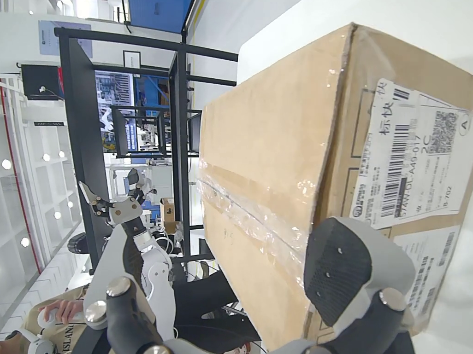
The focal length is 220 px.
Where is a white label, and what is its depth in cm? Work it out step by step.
Location: (422, 142)
Edges: (399, 223), (432, 97)
Size in pixels = sqrt((432 - 399)^2 + (223 - 97)^2) = 130 px
True size ≈ 8.3 cm
Depth = focal length * true size / size in pixels = 220 * 8.3 / 130 = 14.0 cm
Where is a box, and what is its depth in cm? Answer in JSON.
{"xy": [363, 125], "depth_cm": 11.9}
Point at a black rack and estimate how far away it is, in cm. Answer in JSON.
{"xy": [80, 70], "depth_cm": 69.0}
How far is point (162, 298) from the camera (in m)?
0.533
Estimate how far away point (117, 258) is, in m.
0.089
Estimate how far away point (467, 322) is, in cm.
18.5
